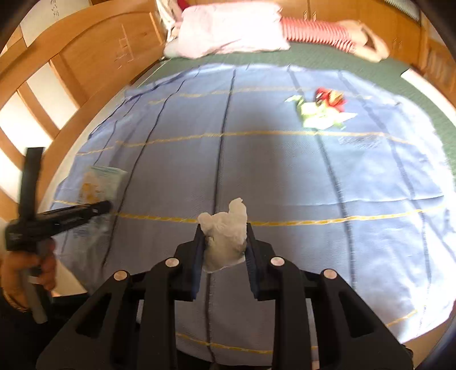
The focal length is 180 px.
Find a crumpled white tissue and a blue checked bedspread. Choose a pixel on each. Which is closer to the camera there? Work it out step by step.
Crumpled white tissue: at (225, 236), depth ≈ 9.7 cm
Blue checked bedspread: at (285, 176), depth ≈ 22.9 cm
Compare the depths: 9.7 < 22.9
Answer: crumpled white tissue
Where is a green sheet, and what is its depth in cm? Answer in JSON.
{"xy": [327, 57], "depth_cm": 47.9}
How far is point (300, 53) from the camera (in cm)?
51.2
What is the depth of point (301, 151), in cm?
24.7
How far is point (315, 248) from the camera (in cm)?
17.0
